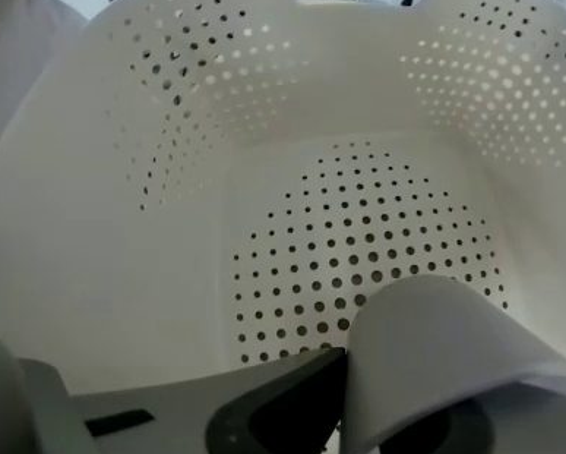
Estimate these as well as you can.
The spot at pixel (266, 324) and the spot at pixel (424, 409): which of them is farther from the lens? the spot at pixel (266, 324)
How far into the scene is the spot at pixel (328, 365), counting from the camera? 0.080 metres
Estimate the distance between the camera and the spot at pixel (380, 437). 0.046 metres
